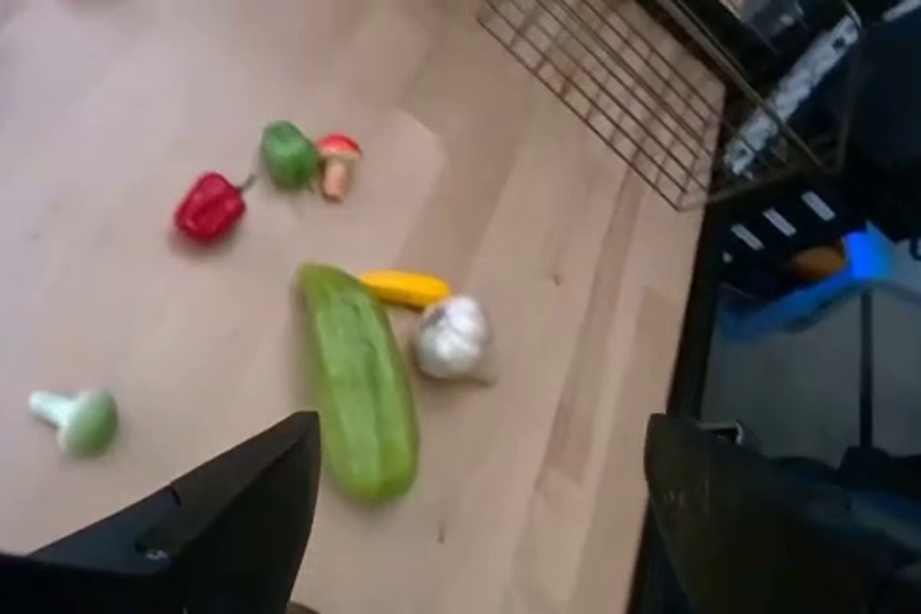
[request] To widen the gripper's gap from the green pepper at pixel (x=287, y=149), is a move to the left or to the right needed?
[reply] right
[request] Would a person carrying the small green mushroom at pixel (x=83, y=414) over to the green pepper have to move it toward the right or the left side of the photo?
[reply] right
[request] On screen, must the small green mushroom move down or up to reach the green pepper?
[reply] up
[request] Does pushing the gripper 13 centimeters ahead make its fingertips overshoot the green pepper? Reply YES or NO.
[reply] NO
